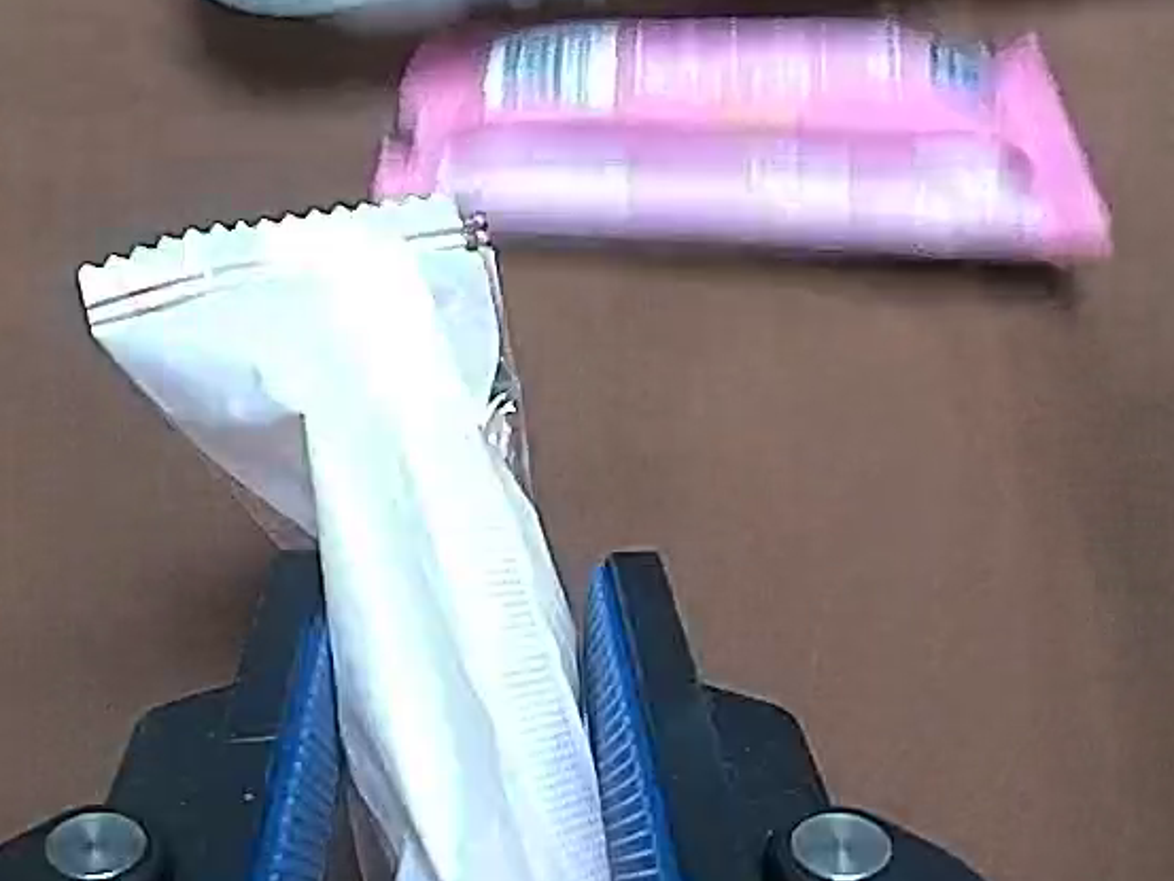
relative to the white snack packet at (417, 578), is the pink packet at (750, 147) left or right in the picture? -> Right
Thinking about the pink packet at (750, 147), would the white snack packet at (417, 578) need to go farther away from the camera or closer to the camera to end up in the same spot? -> Farther
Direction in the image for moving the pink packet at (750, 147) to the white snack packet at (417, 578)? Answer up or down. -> Down
